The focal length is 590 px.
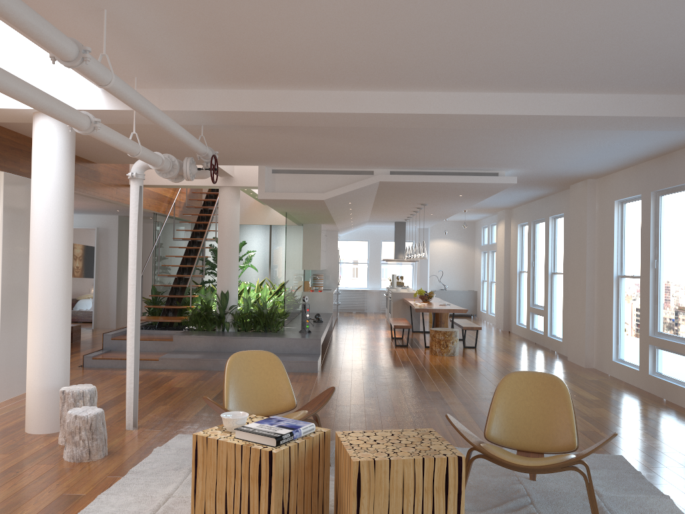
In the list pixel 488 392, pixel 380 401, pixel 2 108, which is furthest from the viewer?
pixel 488 392

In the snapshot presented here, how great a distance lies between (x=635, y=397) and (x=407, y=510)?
4.87 m

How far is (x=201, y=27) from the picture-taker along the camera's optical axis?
3.48 meters

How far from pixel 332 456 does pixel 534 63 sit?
3077mm

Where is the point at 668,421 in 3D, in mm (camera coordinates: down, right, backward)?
(1547, 3072, -5588)

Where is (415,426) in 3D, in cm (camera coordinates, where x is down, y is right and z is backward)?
(150, 65, -524)

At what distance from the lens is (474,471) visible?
4.11 m

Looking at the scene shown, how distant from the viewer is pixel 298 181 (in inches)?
315

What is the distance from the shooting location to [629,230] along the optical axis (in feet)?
25.3

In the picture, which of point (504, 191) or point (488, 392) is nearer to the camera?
point (488, 392)

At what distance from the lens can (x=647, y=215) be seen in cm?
701

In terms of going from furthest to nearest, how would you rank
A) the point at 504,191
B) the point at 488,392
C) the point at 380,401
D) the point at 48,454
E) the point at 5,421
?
the point at 504,191 → the point at 488,392 → the point at 380,401 → the point at 5,421 → the point at 48,454

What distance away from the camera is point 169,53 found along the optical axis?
3.93 metres

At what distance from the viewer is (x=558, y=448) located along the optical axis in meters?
3.60

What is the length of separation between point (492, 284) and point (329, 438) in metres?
12.6

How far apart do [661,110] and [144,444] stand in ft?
15.8

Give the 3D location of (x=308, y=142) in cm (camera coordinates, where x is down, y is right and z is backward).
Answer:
(-121, -36, -628)

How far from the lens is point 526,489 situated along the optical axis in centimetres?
376

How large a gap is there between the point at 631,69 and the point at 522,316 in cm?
890

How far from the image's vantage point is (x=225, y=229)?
9.02 m

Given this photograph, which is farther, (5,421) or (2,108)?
(5,421)

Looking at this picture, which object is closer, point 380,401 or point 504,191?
point 380,401

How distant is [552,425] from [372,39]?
2625 mm
